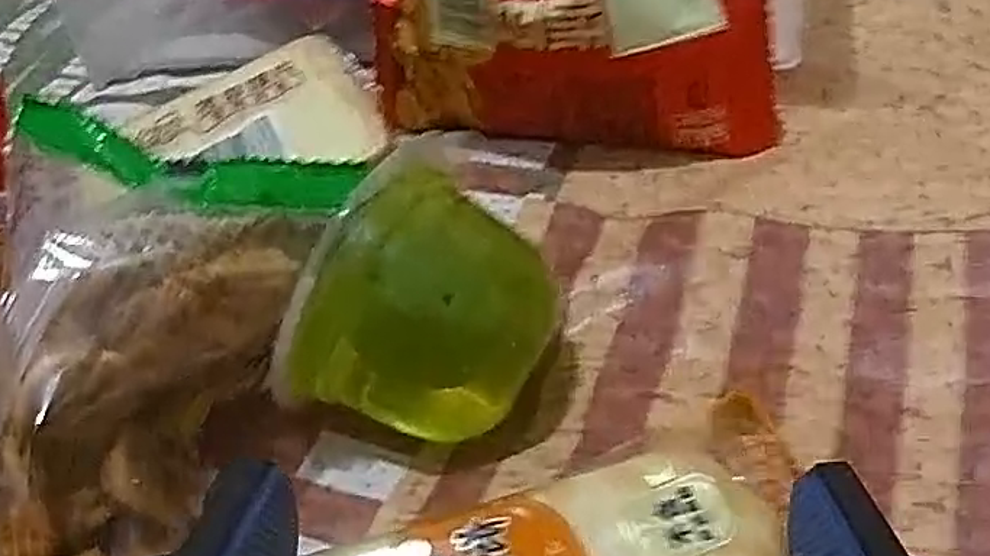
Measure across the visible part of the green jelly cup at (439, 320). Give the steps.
Real size ≈ 4.4 cm
Edges: (316, 246), (529, 374)
Size in the image = √((529 − 316)² + (374 − 246)²) = 249 px
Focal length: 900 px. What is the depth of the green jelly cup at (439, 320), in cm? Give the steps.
Depth = focal length × real size / size in the image = 900 × 4.4 / 249 = 15.9 cm
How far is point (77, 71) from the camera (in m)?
0.32
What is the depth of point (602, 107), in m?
0.21
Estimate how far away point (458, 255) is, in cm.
15.7
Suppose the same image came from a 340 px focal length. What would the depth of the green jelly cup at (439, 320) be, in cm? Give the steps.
Depth = focal length × real size / size in the image = 340 × 4.4 / 249 = 6.0 cm
